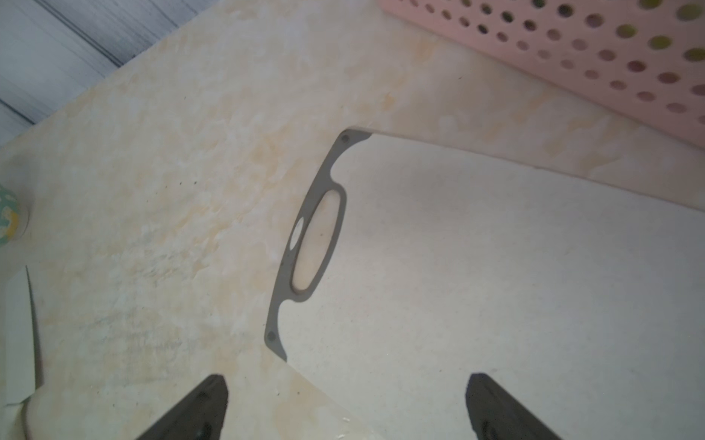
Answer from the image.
- If I'm looking through this camera, how far away is the spot at pixel (162, 100)? Measure in cm. Answer in JSON.
- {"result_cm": 31.3}
- How far into the scene is the spot at pixel (521, 84), counting from the camera? Measure in cm. Answer in JSON.
- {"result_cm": 19.2}
- Of the two, the spot at pixel (251, 344) and the spot at pixel (54, 121), which is closest to the camera? Answer in JSON.
- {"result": "spot at pixel (251, 344)"}
- Estimate the distance between the camera and the spot at pixel (357, 402). Measure in cm. Answer in JSON.
- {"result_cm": 19.3}
- Which is at less depth: the spot at pixel (108, 136) or the spot at pixel (364, 28)? Answer in JSON.
- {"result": "spot at pixel (364, 28)"}
- distance the spot at pixel (108, 136) and the spot at pixel (521, 84)
Measure in cm. Answer in JSON.
- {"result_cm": 47.5}
- how far away is the spot at pixel (357, 402) from the spot at pixel (251, 344)
Measure in cm. Answer in JSON.
- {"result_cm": 10.6}
